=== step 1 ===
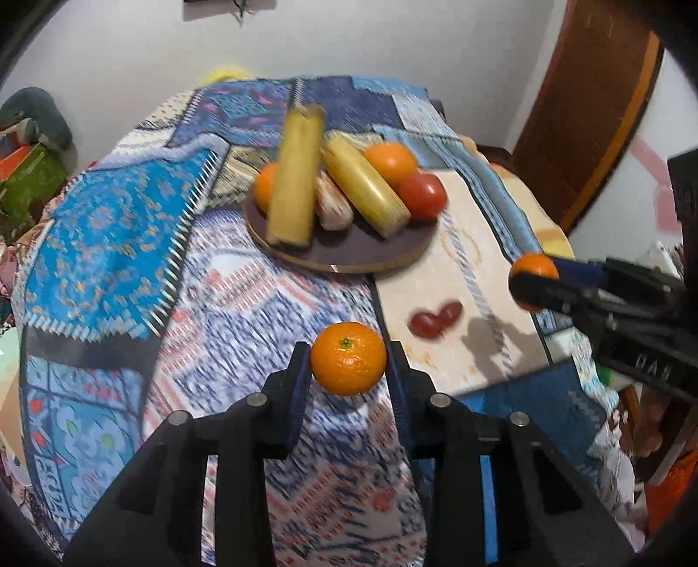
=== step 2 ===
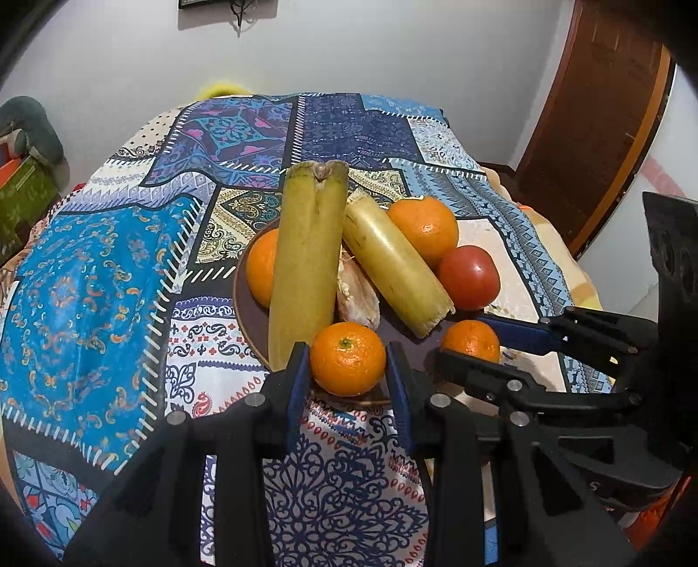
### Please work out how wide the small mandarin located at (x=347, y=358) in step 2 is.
roughly 1.2 inches

